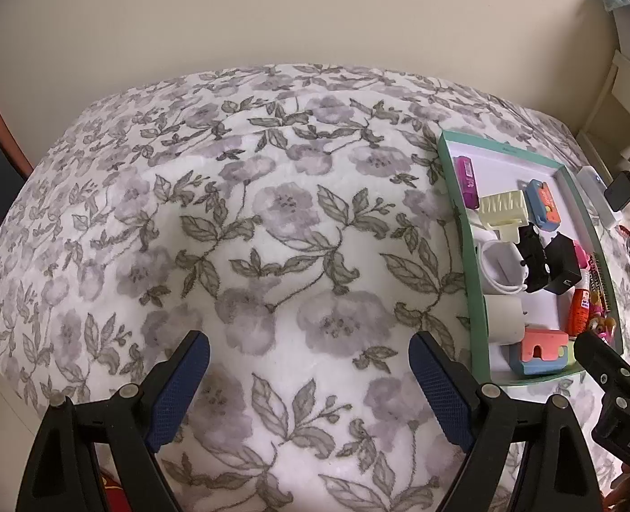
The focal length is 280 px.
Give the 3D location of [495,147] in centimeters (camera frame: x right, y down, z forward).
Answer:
(24.5, -14.7, 29.6)

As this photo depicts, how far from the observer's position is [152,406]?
0.063 meters

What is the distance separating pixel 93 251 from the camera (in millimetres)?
262

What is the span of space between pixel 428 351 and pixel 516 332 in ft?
0.496

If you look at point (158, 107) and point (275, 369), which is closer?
point (275, 369)

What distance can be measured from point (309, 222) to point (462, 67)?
1.594 feet

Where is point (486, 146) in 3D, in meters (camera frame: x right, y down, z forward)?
(0.230, -0.146, 0.299)

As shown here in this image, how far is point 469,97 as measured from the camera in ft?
1.304

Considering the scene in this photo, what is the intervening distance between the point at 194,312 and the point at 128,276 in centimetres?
9.6

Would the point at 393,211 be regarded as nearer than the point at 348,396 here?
No

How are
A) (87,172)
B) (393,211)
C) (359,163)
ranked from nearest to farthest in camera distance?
(393,211) → (359,163) → (87,172)

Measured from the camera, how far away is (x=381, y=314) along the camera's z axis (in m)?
0.222

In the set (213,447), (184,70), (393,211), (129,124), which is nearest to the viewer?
(213,447)

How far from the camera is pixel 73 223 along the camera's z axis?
288 millimetres

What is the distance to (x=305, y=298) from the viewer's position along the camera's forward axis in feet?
0.760

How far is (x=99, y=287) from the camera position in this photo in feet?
0.783

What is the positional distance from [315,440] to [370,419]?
1.76 inches

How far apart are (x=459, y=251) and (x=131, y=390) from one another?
0.276 metres

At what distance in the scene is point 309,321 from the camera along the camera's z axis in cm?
22.2

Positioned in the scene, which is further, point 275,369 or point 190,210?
point 190,210

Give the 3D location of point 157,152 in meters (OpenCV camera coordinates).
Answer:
(-0.232, -0.154, 0.342)

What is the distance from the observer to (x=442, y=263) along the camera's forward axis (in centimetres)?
24.3
